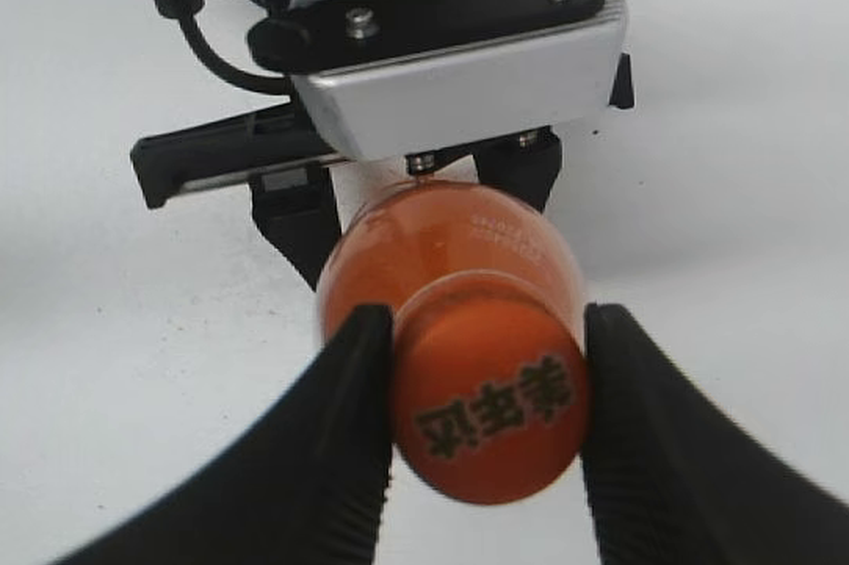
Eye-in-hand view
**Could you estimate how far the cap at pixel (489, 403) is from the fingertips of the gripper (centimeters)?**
2 cm.

